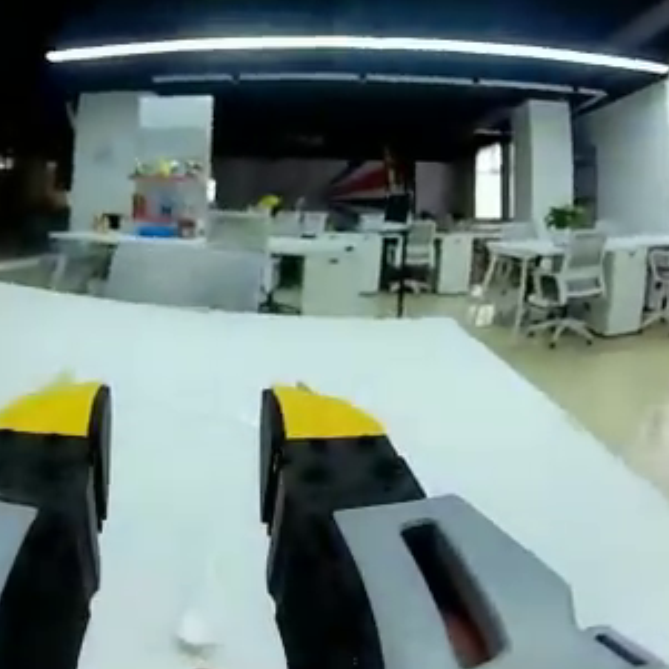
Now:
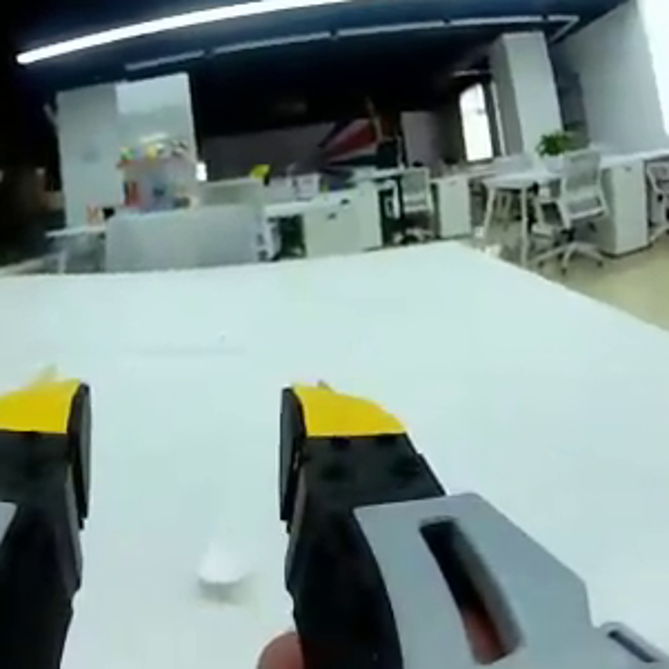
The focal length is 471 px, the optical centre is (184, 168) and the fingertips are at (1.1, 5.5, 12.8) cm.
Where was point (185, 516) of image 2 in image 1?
[168, 580]
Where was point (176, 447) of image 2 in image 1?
[164, 509]
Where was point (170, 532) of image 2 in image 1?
[154, 592]
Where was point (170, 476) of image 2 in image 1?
[157, 539]
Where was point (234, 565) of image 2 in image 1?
[206, 631]
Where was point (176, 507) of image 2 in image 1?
[161, 570]
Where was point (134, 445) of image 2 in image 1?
[126, 501]
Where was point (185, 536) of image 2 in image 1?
[167, 595]
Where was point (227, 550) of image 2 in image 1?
[201, 617]
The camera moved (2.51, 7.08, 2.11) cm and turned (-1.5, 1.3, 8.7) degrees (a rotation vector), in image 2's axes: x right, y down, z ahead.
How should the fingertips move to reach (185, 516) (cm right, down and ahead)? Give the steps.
Same point in image 1: (168, 580)
Lens distortion: too large to triangulate
Depth ≈ 22.4 cm
Right of the camera ≈ 0.1 cm
Down from the camera ≈ 20.7 cm
Offset = (right, down, depth) - fingertips = (0.1, 20.7, 22.4) - (1.1, 5.5, 12.8) = (-1.0, 15.2, 9.6) cm
If I closed now, would that point be between the fingertips? no
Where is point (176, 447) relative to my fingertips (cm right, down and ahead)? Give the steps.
Same point in image 1: (164, 509)
Lens distortion: too large to triangulate
Depth ≈ 31.4 cm
Right of the camera ≈ -0.6 cm
Down from the camera ≈ 21.3 cm
Offset = (right, down, depth) - fingertips = (-0.6, 21.3, 31.4) - (1.1, 5.5, 12.8) = (-1.7, 15.8, 18.6) cm
If I closed now, would that point be between the fingertips? no
